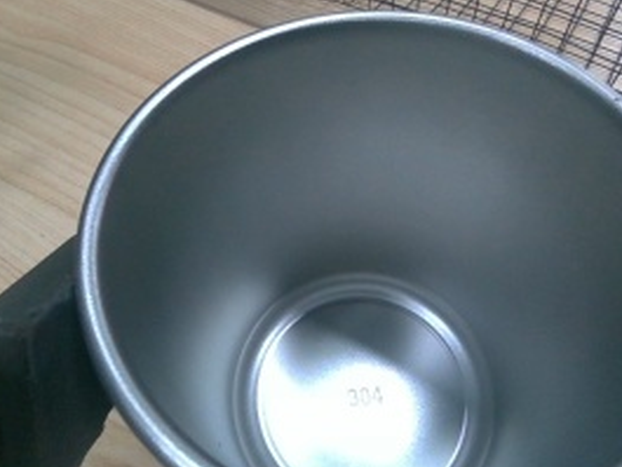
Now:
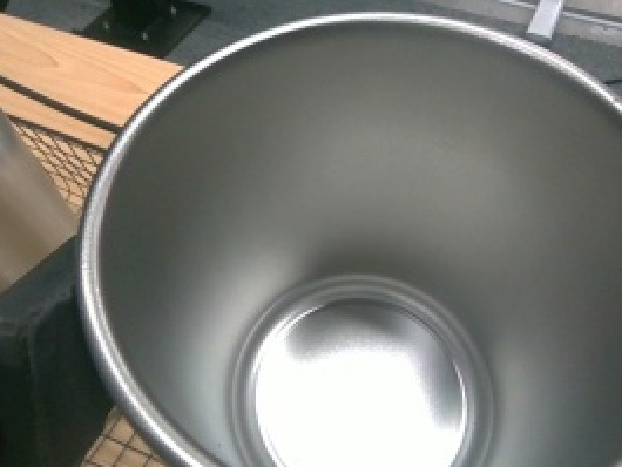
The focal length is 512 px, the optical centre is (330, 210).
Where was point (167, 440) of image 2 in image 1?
on the gripper
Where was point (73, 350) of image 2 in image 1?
on the gripper
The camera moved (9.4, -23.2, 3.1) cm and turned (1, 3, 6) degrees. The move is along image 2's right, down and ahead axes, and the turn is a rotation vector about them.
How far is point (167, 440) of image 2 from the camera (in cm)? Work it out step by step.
Match in image 1: it moves with the camera, so can't triangulate
Estimated depth ≈ 5.3 cm
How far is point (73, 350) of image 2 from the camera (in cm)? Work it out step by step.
Match in image 1: it moves with the camera, so can't triangulate
Estimated depth ≈ 6.7 cm
